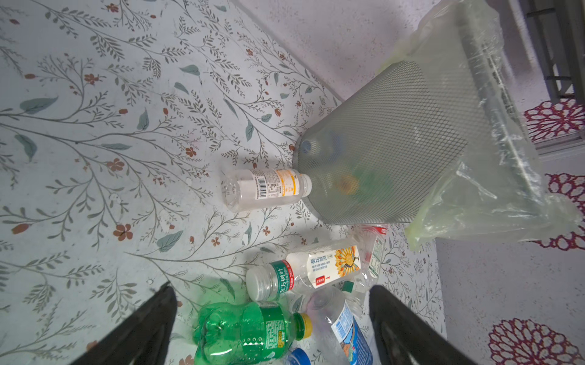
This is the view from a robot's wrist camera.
what's the forward distance to the white-labelled bottle @ 253,189 from the fingertips along the gripper's pointing direction
Reply in plain English.
Close to 18.6 centimeters.
Project the fingertip-to-sunflower-label bottle @ 309,269 vector onto the approach axis: how long is it? Reply in plain English.
15.3 centimeters ahead.
Work out how the tool tip must move in its own frame to touch the green bottle @ 246,333. Reply in plain English.
Move 3.0 centimeters left, 16.1 centimeters down and 7.4 centimeters forward.
sideways offset the sunflower-label bottle @ 309,269 vs gripper
Reply in plain English.
For the sunflower-label bottle @ 309,269: 5.3 centimeters right.
What side-to-side motion aligns the claw with the white-labelled bottle @ 253,189? Reply in plain English.
Something like 2.8 centimeters left.
